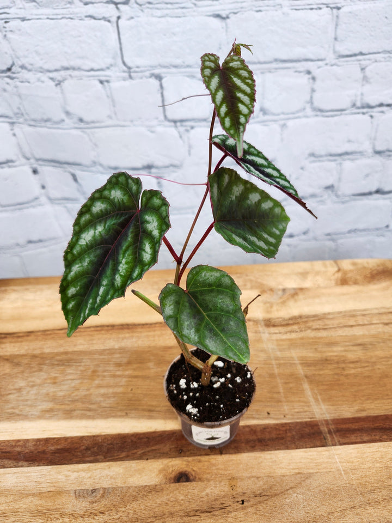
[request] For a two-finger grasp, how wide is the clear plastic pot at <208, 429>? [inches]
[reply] Approximately 2.3 inches.
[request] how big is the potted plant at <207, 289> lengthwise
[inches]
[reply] Approximately 8.8 inches.
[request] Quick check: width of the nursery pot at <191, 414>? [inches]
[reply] Approximately 2.4 inches.
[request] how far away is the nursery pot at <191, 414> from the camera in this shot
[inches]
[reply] Approximately 14.5 inches.
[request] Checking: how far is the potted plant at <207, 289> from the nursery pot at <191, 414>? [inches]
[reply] Approximately 4.6 inches.
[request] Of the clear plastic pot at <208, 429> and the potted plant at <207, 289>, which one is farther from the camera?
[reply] The clear plastic pot.
